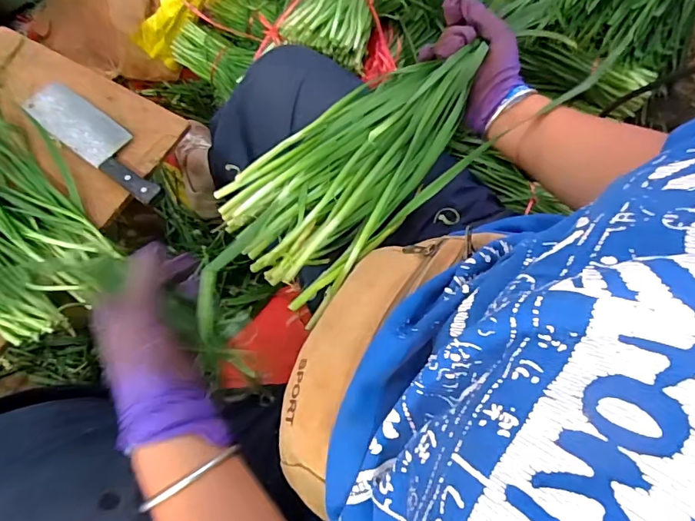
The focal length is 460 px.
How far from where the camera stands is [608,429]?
0.478 feet

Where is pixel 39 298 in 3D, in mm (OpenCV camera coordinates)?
(-370, 46, 556)

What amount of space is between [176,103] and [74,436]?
85.2cm

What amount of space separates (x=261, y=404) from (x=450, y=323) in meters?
0.21

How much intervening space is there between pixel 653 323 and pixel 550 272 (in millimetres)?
52

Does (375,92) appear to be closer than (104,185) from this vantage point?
Yes

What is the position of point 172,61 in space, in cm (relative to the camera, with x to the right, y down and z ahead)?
(-37.4, -42.5, 99.0)

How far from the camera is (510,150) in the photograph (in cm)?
43.9

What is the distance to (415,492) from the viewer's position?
18.9 centimetres

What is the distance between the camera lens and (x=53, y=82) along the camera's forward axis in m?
0.70

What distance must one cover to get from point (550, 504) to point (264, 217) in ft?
0.91

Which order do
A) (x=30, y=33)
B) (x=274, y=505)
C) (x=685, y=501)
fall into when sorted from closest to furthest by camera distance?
(x=685, y=501)
(x=274, y=505)
(x=30, y=33)

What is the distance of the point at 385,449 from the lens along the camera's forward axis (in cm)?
24.0

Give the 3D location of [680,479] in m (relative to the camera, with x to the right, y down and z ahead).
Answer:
(0.091, 0.060, 0.127)

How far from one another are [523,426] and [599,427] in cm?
2.5

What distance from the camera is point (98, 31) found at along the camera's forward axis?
42.23 inches

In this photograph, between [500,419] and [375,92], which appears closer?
[500,419]

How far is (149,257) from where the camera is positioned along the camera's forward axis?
1.105ft

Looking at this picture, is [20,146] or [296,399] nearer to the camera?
[296,399]

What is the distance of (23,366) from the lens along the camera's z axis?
822mm

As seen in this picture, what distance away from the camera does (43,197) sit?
0.61 m

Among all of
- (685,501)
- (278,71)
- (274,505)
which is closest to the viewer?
(685,501)

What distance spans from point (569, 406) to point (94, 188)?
0.65 metres
